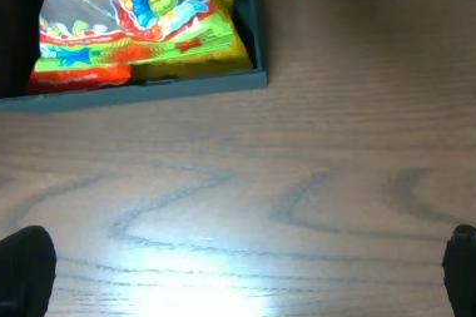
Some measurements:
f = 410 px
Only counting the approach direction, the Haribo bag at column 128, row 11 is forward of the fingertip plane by 192 mm.
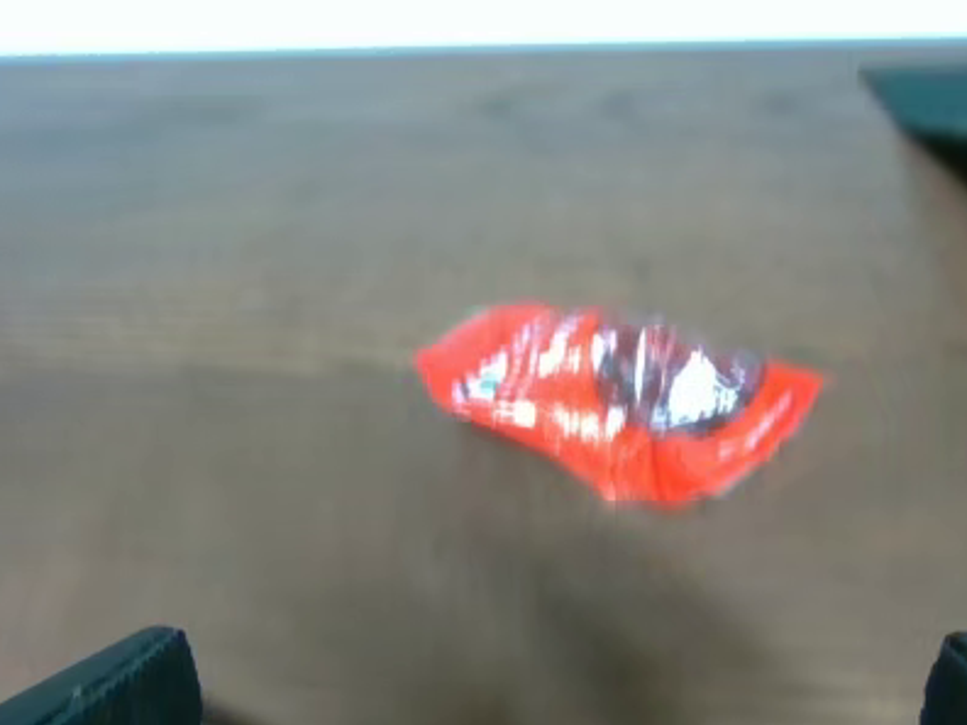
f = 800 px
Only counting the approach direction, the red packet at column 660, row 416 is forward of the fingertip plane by 211 mm.
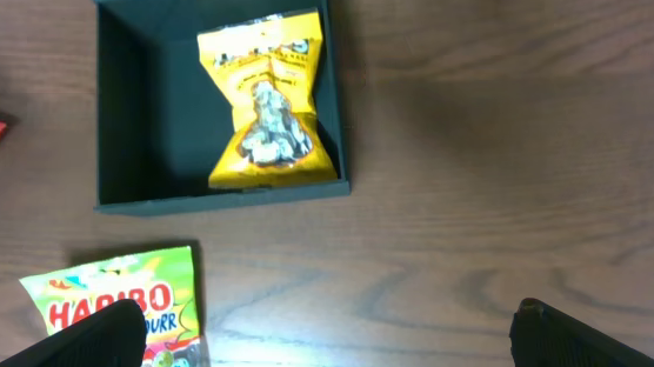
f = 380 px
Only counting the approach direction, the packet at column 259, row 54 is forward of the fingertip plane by 281 mm.
